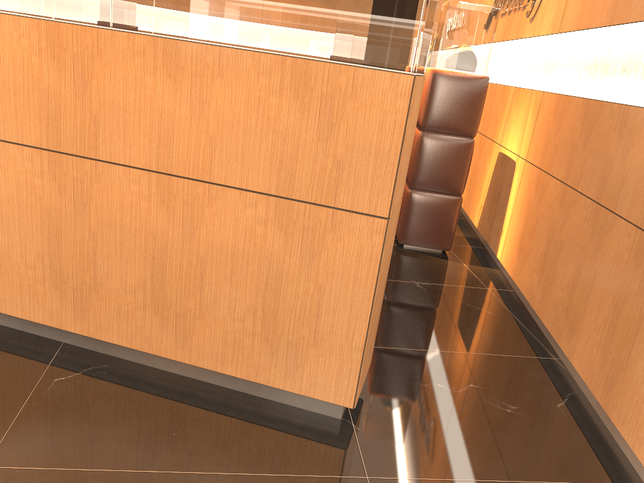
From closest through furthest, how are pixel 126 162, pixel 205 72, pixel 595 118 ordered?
pixel 205 72, pixel 126 162, pixel 595 118

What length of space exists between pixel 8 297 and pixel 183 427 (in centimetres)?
111

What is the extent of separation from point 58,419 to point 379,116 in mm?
1676

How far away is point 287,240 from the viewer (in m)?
2.18

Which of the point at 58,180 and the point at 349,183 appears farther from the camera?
the point at 58,180

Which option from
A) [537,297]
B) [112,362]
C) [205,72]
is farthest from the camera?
[537,297]

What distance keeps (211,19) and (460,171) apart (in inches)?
118

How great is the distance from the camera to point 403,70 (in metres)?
1.91

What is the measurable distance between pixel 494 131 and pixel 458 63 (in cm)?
118

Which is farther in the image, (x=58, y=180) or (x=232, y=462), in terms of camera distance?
(x=58, y=180)

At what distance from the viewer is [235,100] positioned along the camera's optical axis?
208 cm

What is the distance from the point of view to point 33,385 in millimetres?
2336

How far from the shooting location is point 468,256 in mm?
4875

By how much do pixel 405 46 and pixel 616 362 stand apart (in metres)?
1.74

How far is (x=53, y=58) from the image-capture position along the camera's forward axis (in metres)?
2.22

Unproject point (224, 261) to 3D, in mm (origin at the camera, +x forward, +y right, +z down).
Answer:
(2276, -399, 81)

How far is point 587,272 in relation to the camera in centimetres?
296

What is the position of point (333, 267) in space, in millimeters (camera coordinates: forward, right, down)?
(2165, 45, 101)

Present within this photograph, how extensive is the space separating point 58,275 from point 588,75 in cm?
313

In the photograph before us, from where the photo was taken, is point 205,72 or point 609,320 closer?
point 205,72

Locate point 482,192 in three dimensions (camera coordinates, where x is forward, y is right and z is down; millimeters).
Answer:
(5401, 1556, -478)

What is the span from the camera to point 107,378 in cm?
246

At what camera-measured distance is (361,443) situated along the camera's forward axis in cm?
228
